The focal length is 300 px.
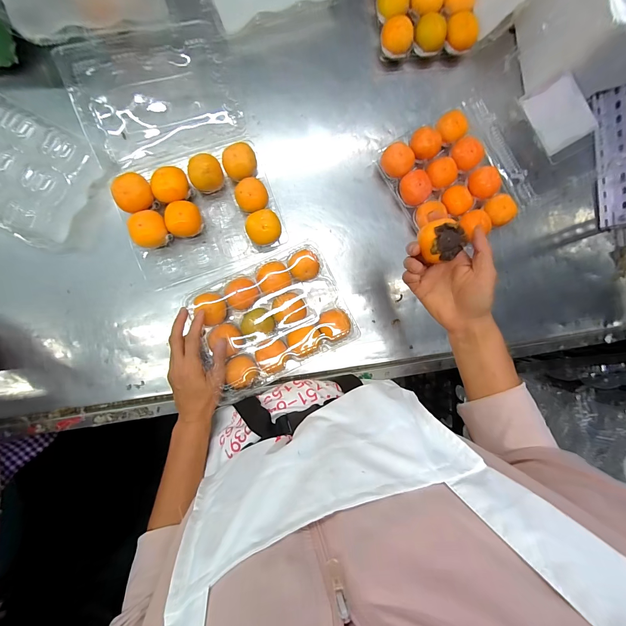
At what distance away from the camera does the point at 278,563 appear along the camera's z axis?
174 millimetres

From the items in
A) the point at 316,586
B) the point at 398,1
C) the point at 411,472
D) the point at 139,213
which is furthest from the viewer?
the point at 398,1

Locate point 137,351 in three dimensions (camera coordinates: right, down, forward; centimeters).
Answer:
(-27.5, 6.0, 46.5)

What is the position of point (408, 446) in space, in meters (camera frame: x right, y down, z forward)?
(0.074, 0.103, 0.228)

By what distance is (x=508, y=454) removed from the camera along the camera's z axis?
0.330m

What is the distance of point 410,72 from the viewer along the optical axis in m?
0.504

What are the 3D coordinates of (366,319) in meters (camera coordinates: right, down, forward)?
(0.091, 0.011, 0.505)

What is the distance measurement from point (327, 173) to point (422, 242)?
236mm

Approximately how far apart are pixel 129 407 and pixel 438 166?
0.610m

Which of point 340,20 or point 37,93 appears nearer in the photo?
point 37,93

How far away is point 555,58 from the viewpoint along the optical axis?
415 mm

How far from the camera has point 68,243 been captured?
439 mm

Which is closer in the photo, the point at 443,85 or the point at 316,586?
the point at 316,586

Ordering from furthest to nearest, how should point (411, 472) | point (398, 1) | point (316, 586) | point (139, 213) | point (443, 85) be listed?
1. point (443, 85)
2. point (398, 1)
3. point (139, 213)
4. point (411, 472)
5. point (316, 586)

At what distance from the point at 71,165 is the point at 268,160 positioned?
281 mm

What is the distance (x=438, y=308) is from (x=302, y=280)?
7.62 inches

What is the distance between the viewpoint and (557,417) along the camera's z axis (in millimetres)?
562

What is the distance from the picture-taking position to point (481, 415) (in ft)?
1.170

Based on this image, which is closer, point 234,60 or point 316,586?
point 316,586

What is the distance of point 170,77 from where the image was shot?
0.466m

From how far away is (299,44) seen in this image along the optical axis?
478mm

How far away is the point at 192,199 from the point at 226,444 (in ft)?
1.175

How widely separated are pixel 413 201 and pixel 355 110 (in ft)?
0.597
